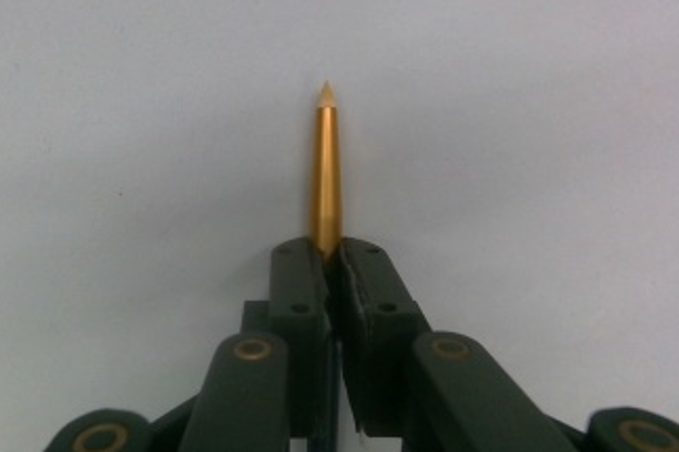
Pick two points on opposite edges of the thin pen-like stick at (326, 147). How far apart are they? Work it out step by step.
Physical size ≈ 3.8 cm
Endpoints: (326, 83), (326, 259)
Apparent size = 259 - 83 = 176 px
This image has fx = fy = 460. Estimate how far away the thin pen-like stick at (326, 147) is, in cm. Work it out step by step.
Distance from the camera = focal length × physical size / apparent size = 460 × 3.8 / 176 = 9.9 cm
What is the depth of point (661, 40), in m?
0.103
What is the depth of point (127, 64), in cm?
9.4
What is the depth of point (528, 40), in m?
0.100
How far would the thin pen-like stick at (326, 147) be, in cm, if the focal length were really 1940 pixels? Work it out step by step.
Distance from the camera = focal length × physical size / apparent size = 1940 × 3.8 / 176 = 41.9 cm
